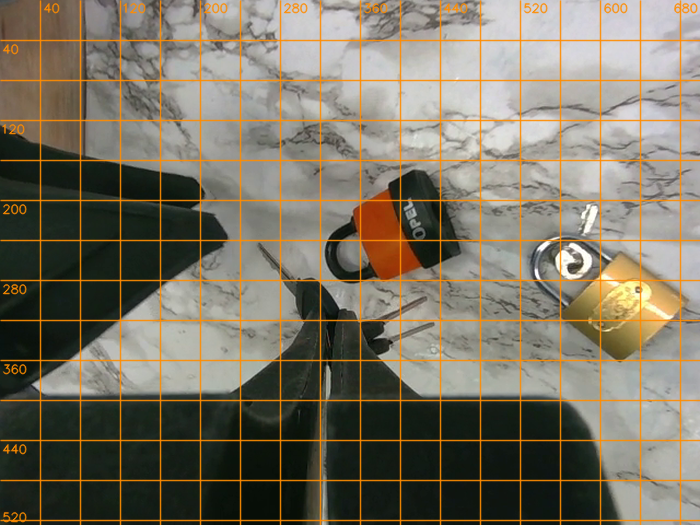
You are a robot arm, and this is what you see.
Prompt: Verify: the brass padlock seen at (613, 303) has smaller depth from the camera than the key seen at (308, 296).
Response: Nope

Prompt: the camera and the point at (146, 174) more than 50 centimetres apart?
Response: Nope

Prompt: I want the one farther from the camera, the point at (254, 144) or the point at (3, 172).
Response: The point at (254, 144)

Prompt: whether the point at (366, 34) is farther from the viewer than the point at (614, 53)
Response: Yep

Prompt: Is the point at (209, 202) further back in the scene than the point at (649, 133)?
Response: Yep

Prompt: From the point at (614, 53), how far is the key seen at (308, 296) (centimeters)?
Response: Approx. 16.3 centimetres

